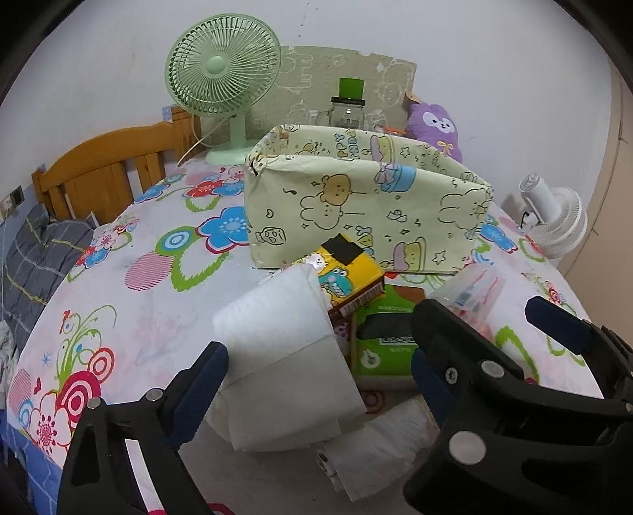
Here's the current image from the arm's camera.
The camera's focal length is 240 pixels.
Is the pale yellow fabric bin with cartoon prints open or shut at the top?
The fabric bin is open at the top.

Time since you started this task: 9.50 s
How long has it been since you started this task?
9.50 s

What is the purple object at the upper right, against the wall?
It is a purple plush toy with a face.

Distance of the yellow dinosaur tissue pack at pixel (347, 277) relative to the white tissue roll at pixel (285, 357)? (Unit: inches)
approx. 2.5in

I need to know: is the white tissue roll at pixel (285, 357) nearer the camera than the pale green cartoon-print fabric bin at pixel (355, 206) is? (Y/N)
Y

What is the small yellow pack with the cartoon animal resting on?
The green pack

Which is nearer to the camera, would you say: the green tissue pack at pixel (379, 341) or the green desk fan at pixel (221, 83)?
the green tissue pack

